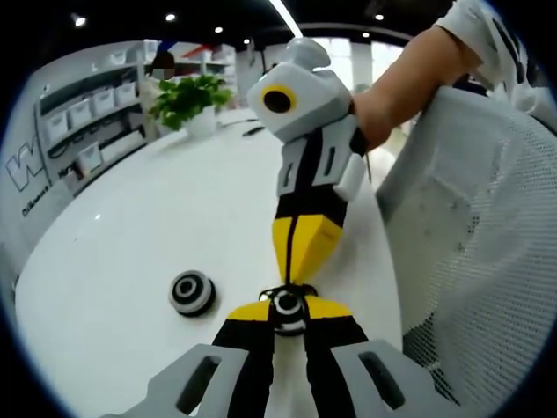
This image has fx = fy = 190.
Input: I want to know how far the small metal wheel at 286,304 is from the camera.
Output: 4.7 inches
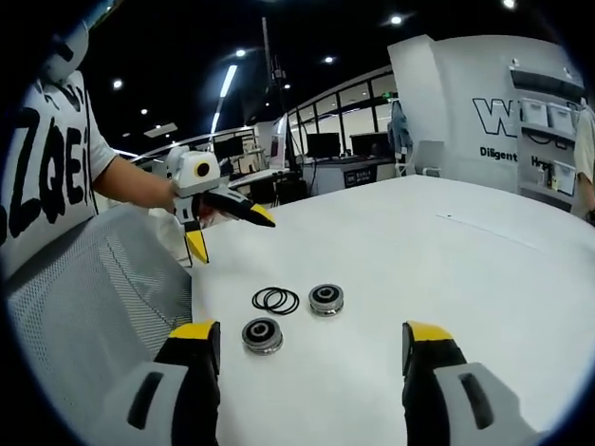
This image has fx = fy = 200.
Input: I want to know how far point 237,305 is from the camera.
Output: 10.1 inches
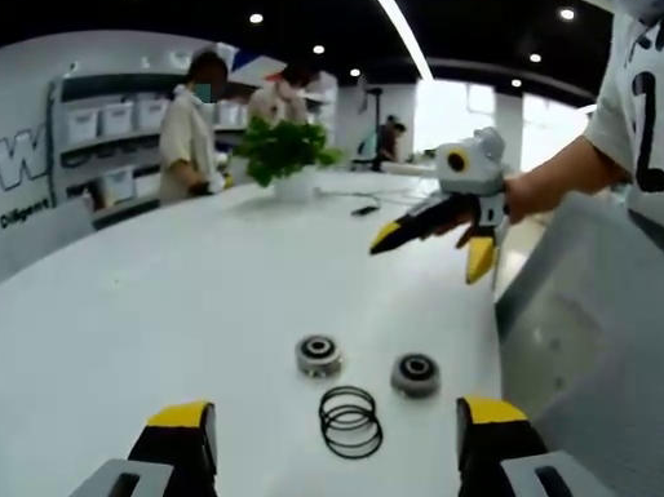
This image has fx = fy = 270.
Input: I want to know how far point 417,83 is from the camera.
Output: 166.1 inches
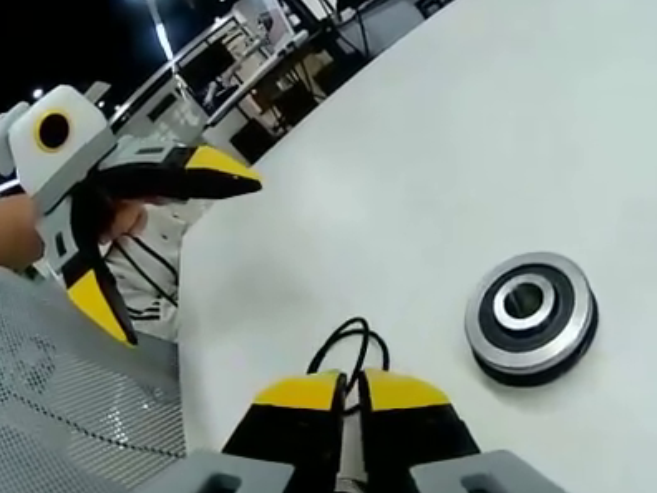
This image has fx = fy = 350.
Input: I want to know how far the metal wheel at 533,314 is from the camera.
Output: 3.5 inches
